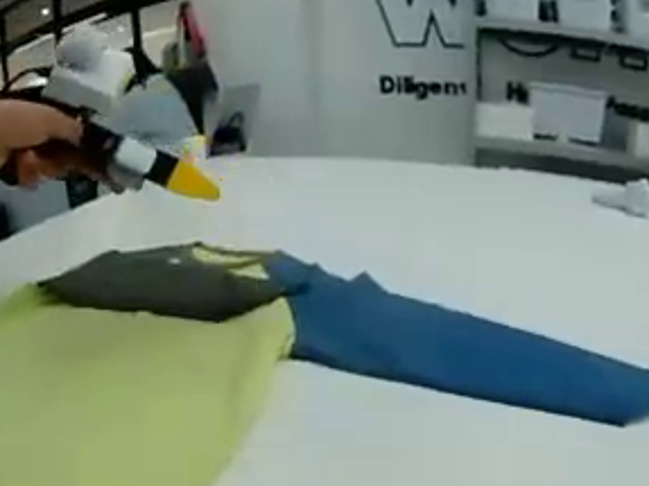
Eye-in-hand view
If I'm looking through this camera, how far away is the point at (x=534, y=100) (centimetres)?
Approximately 210.6 centimetres.
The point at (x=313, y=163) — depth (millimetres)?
The point at (x=313, y=163) sits about 1185 millimetres away.
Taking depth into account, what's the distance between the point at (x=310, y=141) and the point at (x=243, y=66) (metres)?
Estimated: 0.613 metres.
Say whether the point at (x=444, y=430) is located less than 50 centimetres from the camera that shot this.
yes
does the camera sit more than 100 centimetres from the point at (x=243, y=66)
yes
